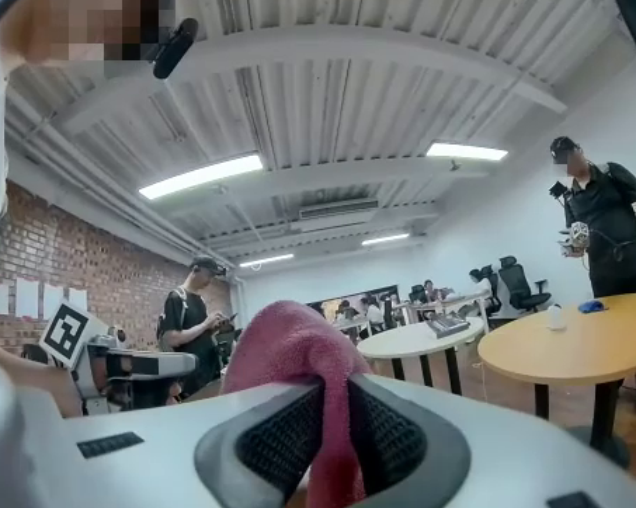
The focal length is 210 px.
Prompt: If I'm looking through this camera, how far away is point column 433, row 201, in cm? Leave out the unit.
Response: 464.3

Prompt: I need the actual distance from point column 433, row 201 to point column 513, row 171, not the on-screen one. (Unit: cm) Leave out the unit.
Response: 218.1

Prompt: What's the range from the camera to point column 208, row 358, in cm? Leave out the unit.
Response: 133.1

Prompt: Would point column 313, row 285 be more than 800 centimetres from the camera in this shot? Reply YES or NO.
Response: NO

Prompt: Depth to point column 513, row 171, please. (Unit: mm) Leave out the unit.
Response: 2484

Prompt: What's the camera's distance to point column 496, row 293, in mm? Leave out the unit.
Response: 3050

